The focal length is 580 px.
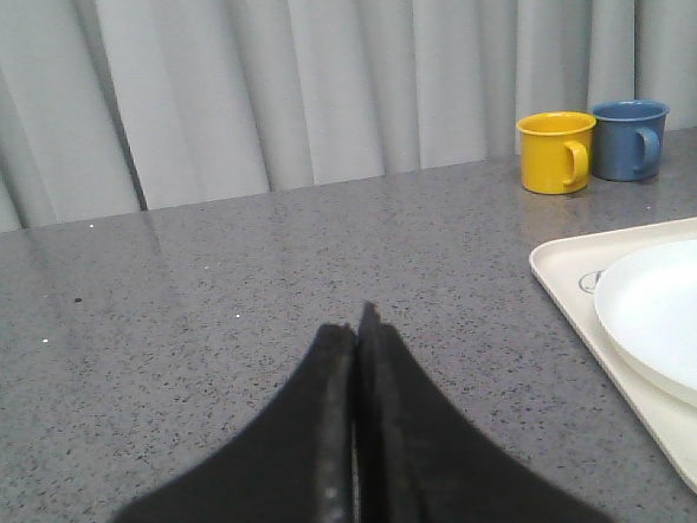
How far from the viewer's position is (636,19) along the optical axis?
2.211 ft

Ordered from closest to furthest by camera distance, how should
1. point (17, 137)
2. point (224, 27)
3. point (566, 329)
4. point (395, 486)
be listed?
point (395, 486), point (566, 329), point (224, 27), point (17, 137)

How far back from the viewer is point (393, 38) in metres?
0.657

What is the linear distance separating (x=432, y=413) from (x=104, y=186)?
27.40 inches

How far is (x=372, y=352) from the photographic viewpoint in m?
0.103

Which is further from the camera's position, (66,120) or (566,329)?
(66,120)

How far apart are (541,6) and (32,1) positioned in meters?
0.545

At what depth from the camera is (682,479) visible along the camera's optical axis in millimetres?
279

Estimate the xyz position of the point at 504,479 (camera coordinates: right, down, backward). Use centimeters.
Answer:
(1.7, 2.4, -6.6)

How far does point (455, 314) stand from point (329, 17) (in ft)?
1.244

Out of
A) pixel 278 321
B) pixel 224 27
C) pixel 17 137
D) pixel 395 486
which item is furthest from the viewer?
pixel 17 137

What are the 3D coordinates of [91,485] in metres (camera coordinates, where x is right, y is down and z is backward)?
(-0.141, 0.123, -0.331)

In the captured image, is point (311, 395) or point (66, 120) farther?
point (66, 120)

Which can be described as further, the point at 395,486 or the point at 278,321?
the point at 278,321

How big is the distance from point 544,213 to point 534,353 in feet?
0.731

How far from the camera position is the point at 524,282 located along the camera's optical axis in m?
0.453

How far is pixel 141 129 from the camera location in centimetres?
66.6

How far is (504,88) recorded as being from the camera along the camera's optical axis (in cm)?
69.4

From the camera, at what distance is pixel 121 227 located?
2.216ft

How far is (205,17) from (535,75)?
0.379m

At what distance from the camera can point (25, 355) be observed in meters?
0.460

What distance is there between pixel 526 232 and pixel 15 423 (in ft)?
1.389

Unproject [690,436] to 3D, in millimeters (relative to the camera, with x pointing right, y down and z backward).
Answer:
(173, 88, -297)
